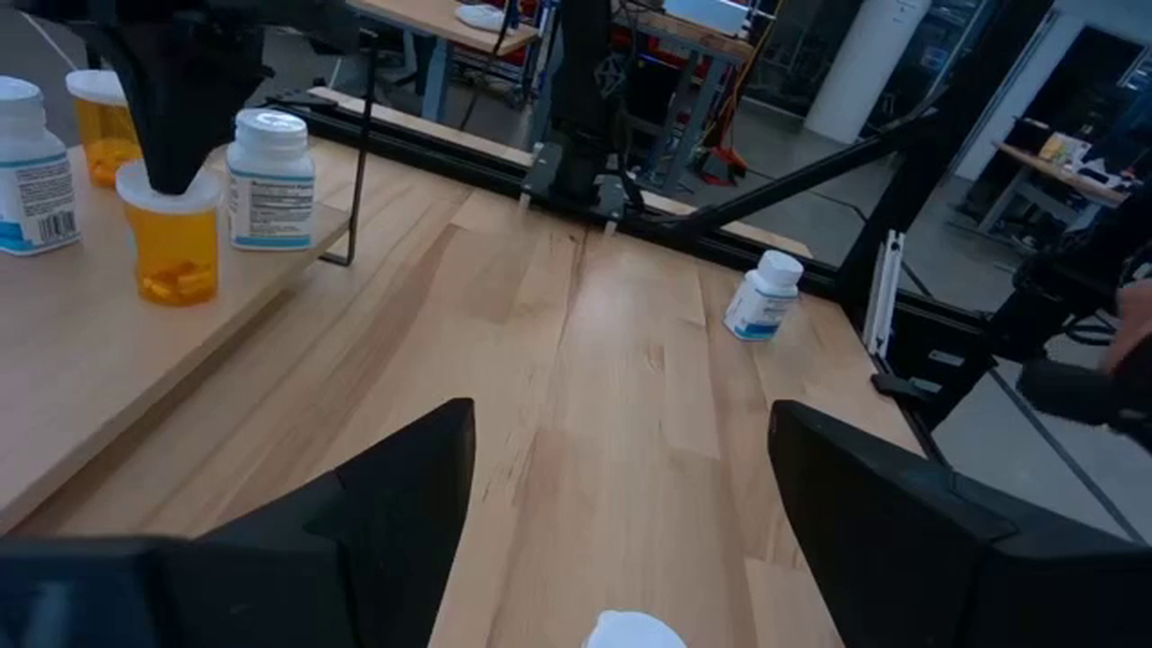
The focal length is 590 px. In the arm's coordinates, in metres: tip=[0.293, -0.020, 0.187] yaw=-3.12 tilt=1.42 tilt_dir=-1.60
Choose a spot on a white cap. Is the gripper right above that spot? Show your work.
White cap: pixel (94, 83)
Spot straight below the gripper: below the image
Error right in the image ≈ -0.314 m
Error up in the image ≈ 0.312 m
Image right, in the arm's axes = (cos(yaw), sin(yaw)) = (cos(-3.12), sin(-3.12)) = (-1.000, -0.022)
Image up, in the arm's axes = (-sin(yaw), cos(yaw)) = (0.022, -1.000)
Move = error right × image right + error up × image up = -0.314 × (-1.000, -0.022) + 0.312 × (0.022, -1.000) = (0.321, -0.305) m
Target = tip + move = (0.293, -0.020) + (0.321, -0.305) = (0.614, -0.325) m
Distance to move = √(0.321² + (-0.305)²) = 0.443 m
Lined up (within 0.02 m)? 0.443 ≥ 0.02, so no
